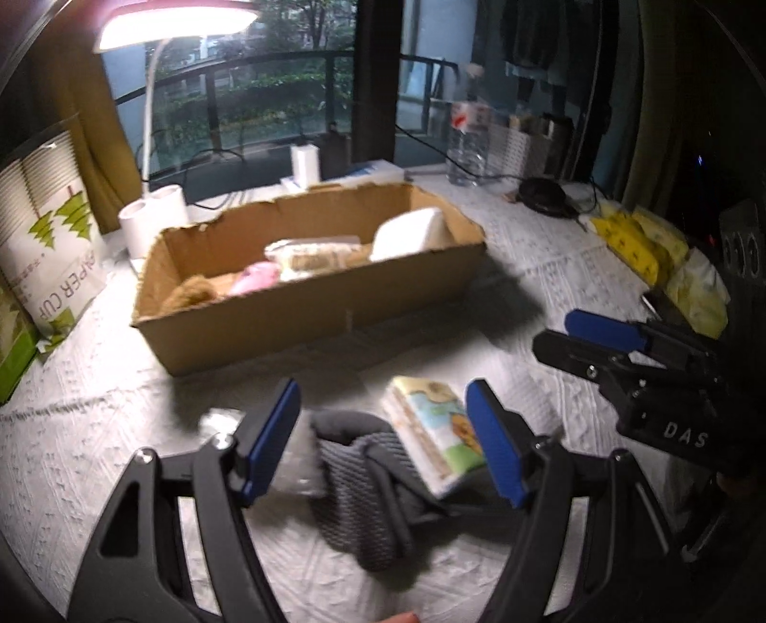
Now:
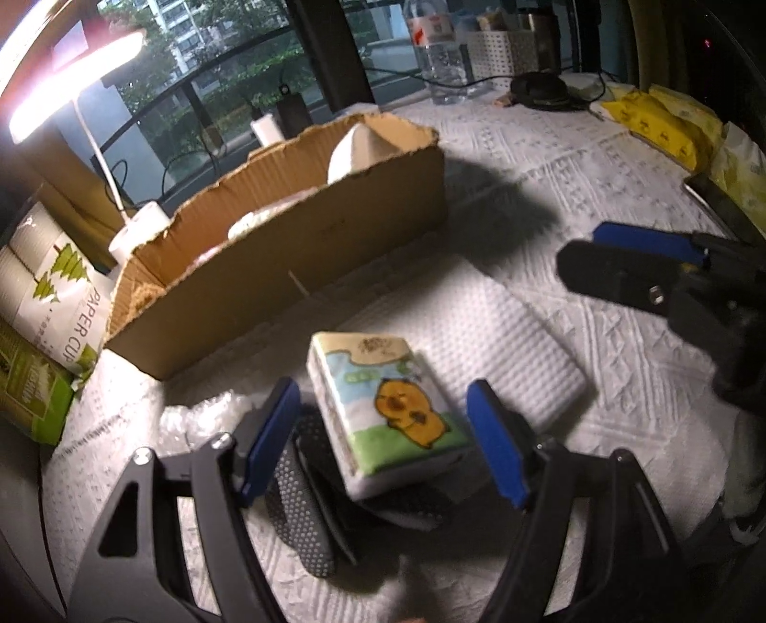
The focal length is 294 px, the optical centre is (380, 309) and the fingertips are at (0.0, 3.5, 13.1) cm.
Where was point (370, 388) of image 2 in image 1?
[446, 418]
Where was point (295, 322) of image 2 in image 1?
[335, 352]
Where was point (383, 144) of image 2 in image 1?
[447, 231]
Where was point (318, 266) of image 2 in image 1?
[363, 311]
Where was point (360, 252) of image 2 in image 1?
[399, 307]
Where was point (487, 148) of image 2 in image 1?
[494, 240]
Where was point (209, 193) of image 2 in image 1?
[261, 206]
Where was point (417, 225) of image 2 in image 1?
[445, 297]
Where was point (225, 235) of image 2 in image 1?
[262, 251]
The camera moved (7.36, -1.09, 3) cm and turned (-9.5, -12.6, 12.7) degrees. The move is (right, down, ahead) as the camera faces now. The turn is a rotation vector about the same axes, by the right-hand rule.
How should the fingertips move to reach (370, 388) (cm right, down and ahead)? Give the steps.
In image 1: (446, 418)
Lens distortion: small
Without the rotation = (446, 418) rotated by (9.5, 12.6, -12.7) degrees = (532, 347)
Parallax in x = 532 − 370 = 162 px
Pixels from centre = 532 − 380 = 152 px
Depth = (focal length × move right − pixels from centre × move ahead) ÷ parallax = (294 × 7.36 − 152 × 3) ÷ 162 = (2163.84 − 456) ÷ 162 = 1707.84 ÷ 162 = 10.5 cm
Right of the camera = (x − centre x) × depth ÷ focal length = (370 − 380) × 10.5 ÷ 294 = -0.4 cm
Down from the camera = (y − centre y) × depth ÷ focal length = (388 − 309) × 10.5 ÷ 294 = 2.8 cm
From the fingertips = (right, down, depth) − fingertips = (-0.4, 2.8, 10.5) − (0.0, 3.5, 13.1) = (-0.4, -0.7, -2.6) cm
Between the fingers? maybe
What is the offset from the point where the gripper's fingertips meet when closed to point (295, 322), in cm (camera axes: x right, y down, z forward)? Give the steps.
In image 1: (335, 352)
Lens distortion: small
Without the rotation = (335, 352) rotated by (9.5, 12.6, -12.7) degrees = (405, 305)
Parallax in x = 405 − 295 = 110 px
Pixels from centre = 405 − 380 = 25 px
Depth = (focal length × move right − pixels from centre × move ahead) ÷ parallax = (294 × 7.36 − 25 × 3) ÷ 110 = (2163.84 − 75) ÷ 110 = 2088.84 ÷ 110 = 19.0 cm
Right of the camera ≈ -5.7 cm
Down from the camera ≈ 0.9 cm
From the fingertips = (right, down, depth) − fingertips = (-5.7, 0.9, 19.0) − (0.0, 3.5, 13.1) = (-5.7, -2.6, 5.9) cm
Between the fingers? no
